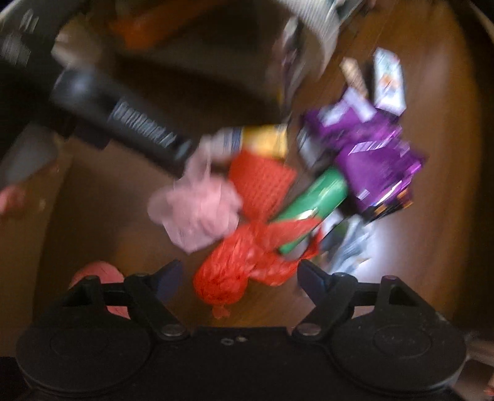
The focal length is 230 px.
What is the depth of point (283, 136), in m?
0.320
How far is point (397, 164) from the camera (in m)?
0.271
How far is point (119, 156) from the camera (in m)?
0.408
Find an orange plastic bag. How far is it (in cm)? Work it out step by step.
Position in the image: (247, 255)
Opposite edges: (196, 293), (320, 220)
Span in the image = √((320 - 196)² + (293 - 220)²) = 144 px
Real span ≈ 20.1 cm
Distance = focal length · real span / span in the image = 230 · 20.1 / 144 = 32.1 cm
